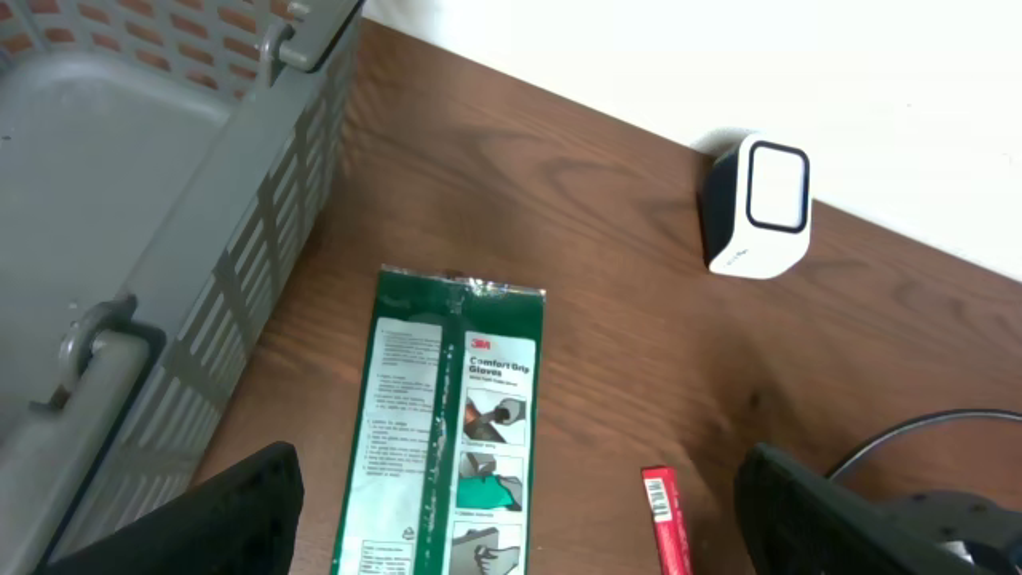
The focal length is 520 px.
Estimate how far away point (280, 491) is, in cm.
9.0
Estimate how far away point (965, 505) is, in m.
0.256
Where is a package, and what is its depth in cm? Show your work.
Position in the image: (435, 516)
Edges: (358, 420), (532, 443)
Size in the image = √((532 − 358)² + (443 − 420)²) = 176 px
Actual size ≈ 13.6 cm
Depth = focal length × actual size / size in the image = 520 × 13.6 / 176 = 40.2 cm
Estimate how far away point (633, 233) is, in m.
0.524
